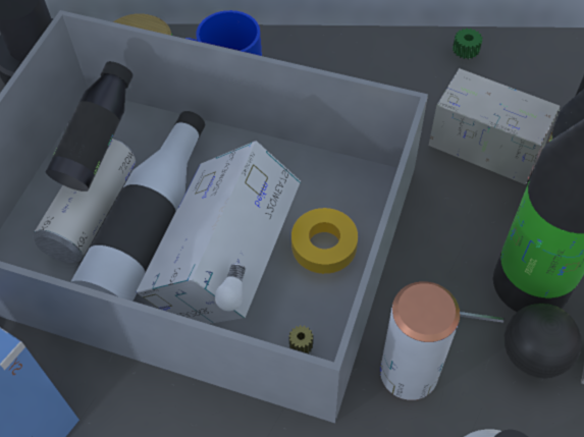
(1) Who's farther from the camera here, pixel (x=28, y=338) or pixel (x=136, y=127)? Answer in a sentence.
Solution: Between pixel (x=28, y=338) and pixel (x=136, y=127), the object deeper in the scene is pixel (x=136, y=127).
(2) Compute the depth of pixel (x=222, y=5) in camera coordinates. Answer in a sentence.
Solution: Relative to the camera, pixel (x=222, y=5) sits at a depth of 101.8 cm.
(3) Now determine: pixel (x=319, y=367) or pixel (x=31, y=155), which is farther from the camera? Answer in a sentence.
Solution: In this photo, of pixel (x=319, y=367) and pixel (x=31, y=155), the more distant one is pixel (x=31, y=155).
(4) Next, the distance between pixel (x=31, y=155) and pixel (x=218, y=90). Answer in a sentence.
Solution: Taking depth into account, pixel (x=31, y=155) and pixel (x=218, y=90) are 21.4 cm apart.
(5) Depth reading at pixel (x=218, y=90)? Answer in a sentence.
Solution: From the viewpoint of this photo, pixel (x=218, y=90) is 84.3 cm away.
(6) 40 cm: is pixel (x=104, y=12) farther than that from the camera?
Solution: yes
